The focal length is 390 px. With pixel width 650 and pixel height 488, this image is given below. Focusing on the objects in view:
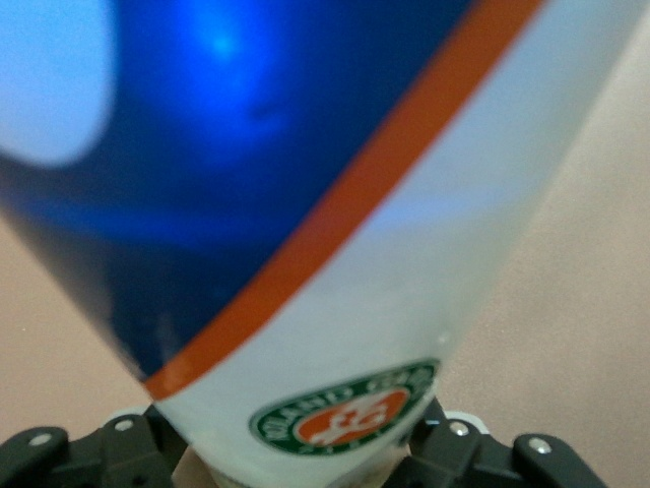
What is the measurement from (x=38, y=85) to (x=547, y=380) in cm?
21.0

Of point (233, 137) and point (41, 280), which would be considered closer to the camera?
point (233, 137)

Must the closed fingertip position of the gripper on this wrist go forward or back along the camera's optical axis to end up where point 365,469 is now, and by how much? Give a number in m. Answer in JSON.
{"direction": "back", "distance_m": 0.049}

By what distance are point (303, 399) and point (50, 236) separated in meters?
0.08

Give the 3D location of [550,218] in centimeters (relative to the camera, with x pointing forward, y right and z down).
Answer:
(24.7, 14.1, -1.9)

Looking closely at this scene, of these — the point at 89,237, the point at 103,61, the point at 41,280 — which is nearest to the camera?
the point at 103,61

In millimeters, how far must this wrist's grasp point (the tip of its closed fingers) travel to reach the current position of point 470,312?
95

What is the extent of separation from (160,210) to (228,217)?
0.02 m

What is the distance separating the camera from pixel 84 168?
88 mm

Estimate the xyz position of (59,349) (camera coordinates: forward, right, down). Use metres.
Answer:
(0.187, -0.129, 0.048)

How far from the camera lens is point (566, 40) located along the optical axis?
13.5 centimetres

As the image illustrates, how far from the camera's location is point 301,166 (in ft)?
0.28

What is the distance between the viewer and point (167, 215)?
0.294 ft

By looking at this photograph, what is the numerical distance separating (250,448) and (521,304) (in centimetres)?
16.1

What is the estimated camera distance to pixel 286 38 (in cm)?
7.5

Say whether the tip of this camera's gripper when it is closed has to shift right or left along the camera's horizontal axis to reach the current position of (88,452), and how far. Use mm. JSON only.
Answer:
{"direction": "left", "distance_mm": 54}

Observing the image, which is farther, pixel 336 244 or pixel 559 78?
pixel 559 78

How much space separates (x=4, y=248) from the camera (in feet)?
0.75

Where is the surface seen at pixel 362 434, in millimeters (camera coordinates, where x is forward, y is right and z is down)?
(105, 9, 50)

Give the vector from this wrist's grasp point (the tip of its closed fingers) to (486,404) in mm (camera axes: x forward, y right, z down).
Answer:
(7, 80, 6)

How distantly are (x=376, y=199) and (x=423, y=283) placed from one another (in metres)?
0.03

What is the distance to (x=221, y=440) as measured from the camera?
106 mm

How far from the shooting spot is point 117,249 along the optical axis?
96mm

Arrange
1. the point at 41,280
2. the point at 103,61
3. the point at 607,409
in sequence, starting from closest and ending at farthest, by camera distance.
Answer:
the point at 103,61 < the point at 607,409 < the point at 41,280

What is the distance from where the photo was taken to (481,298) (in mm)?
208

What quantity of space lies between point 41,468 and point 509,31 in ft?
0.48

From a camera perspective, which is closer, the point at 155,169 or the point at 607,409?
the point at 155,169
